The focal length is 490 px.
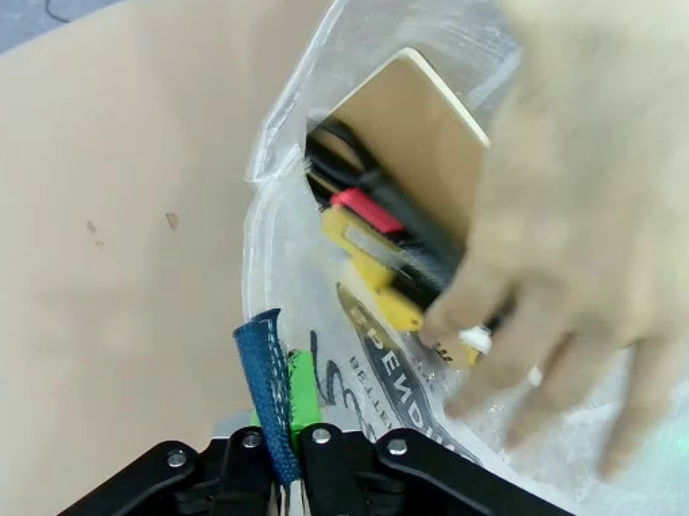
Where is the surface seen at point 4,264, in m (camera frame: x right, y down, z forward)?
(-0.246, 0.003, 0.294)

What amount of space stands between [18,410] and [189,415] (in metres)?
0.130

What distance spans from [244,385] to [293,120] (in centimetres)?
19.8

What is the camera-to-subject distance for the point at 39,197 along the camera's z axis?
12.04 inches

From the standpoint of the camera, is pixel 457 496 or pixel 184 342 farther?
pixel 184 342

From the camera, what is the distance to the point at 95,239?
1.028 feet

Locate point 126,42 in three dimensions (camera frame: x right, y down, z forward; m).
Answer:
(-0.171, -0.173, 0.334)

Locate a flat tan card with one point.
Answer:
(411, 142)

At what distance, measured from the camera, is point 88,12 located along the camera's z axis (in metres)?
1.192

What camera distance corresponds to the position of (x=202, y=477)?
10.0 centimetres

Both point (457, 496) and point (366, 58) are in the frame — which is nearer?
point (457, 496)

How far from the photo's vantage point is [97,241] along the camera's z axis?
1.030 feet

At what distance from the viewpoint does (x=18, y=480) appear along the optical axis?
27.5 centimetres

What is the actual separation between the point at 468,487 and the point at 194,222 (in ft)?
0.931

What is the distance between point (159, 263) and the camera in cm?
32.3

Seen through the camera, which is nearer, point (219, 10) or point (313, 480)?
point (313, 480)

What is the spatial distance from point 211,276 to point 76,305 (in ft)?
0.328

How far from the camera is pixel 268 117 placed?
349mm
